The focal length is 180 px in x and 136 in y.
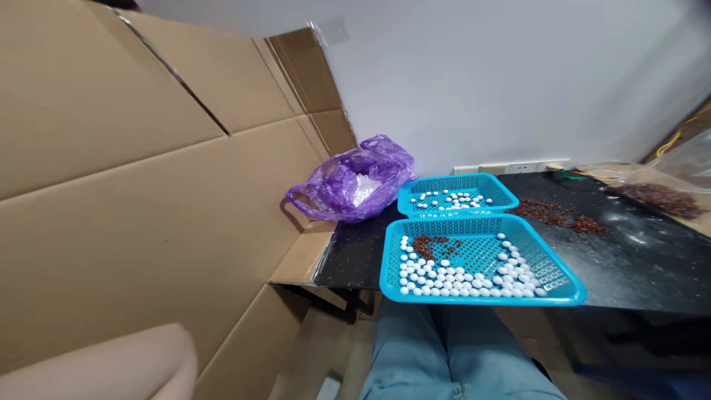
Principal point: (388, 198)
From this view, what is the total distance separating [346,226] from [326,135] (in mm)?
395

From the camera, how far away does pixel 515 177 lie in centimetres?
62.1

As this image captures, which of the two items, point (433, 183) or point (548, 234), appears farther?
point (433, 183)

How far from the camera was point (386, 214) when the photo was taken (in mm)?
561

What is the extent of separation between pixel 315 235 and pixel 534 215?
57.6 cm

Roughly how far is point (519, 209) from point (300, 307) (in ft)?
2.210

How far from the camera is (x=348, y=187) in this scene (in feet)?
1.596

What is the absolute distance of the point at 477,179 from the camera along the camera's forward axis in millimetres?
568

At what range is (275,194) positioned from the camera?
17.39 inches

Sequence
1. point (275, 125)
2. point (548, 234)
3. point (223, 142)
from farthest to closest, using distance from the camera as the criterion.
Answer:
point (275, 125) > point (548, 234) > point (223, 142)

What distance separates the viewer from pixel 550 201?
472 millimetres

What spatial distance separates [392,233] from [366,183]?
0.987ft

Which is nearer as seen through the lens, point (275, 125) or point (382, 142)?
point (275, 125)

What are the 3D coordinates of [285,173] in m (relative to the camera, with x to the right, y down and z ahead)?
(-0.274, -0.088, 0.475)

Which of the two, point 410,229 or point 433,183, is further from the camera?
point 433,183

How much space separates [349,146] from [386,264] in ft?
1.622

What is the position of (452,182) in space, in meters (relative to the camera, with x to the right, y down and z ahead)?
(0.207, -0.072, 0.580)

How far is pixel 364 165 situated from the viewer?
2.069 ft

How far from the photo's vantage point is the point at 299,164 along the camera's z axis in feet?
1.744

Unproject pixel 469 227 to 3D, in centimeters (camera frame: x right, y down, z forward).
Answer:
(18.7, 8.7, 41.0)

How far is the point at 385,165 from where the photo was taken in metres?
0.577

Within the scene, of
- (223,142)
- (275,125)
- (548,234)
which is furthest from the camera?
(275,125)

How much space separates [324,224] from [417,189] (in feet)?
1.075
